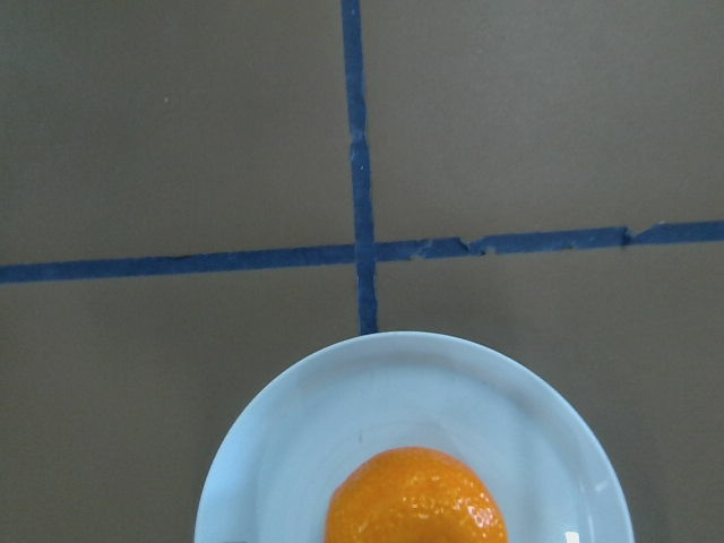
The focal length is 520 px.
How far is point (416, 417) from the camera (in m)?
0.244
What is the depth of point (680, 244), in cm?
24.9
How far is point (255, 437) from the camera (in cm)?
24.0
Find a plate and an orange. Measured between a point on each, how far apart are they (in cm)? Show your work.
Plate: at (370, 395), depth ≈ 24.3 cm
Orange: at (413, 494), depth ≈ 20.4 cm
Gap across the image ≈ 3.4 cm
Depth gap = 24.3 − 20.4 = 3.9 cm
Total distance = √(gap across the image² + depth gap²) = √(3.4² + 3.9²) = 5.2 cm
